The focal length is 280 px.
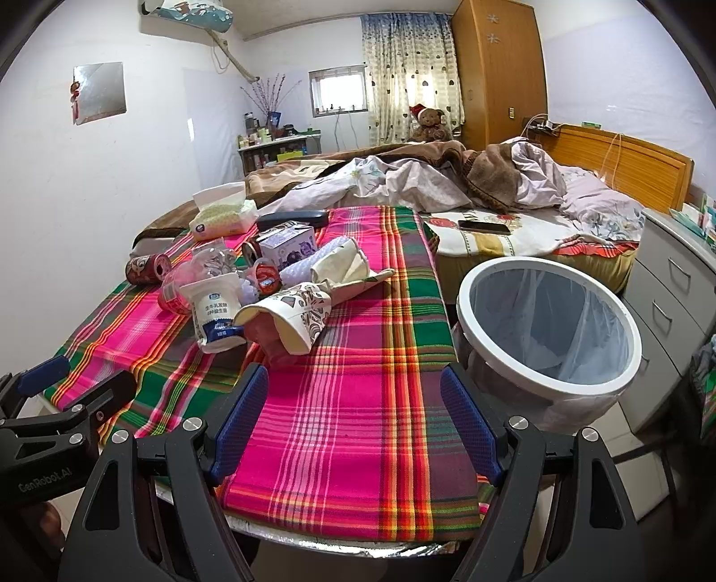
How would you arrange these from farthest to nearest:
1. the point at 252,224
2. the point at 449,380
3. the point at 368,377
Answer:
the point at 252,224
the point at 368,377
the point at 449,380

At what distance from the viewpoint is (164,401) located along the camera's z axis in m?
0.195

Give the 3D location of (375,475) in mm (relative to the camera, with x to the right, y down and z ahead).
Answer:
(15, 108, 143)

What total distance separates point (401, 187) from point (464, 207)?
24.5 cm

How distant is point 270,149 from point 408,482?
2776mm

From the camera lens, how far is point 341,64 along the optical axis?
1969mm

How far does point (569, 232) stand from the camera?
67.0cm

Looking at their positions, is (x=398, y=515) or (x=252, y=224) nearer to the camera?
(x=398, y=515)

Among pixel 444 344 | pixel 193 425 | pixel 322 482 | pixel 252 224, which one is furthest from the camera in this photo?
pixel 252 224

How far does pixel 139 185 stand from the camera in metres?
1.173

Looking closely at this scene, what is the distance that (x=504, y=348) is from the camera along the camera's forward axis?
14.13 inches

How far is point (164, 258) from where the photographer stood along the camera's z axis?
39.5 centimetres

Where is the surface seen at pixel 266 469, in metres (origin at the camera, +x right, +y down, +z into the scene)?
(-0.054, 0.111, 0.148)

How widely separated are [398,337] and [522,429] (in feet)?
0.589

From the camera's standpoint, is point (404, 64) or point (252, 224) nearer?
point (252, 224)

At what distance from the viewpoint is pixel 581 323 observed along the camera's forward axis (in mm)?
288

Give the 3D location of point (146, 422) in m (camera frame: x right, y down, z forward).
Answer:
(-0.179, 0.109, 0.175)

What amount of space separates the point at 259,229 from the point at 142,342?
0.322 m

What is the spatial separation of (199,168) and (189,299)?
2026 millimetres

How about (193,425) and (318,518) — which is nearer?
(193,425)

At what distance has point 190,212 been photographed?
2.448 ft

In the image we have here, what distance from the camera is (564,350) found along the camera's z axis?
12.70 inches

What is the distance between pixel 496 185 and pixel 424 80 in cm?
199.2
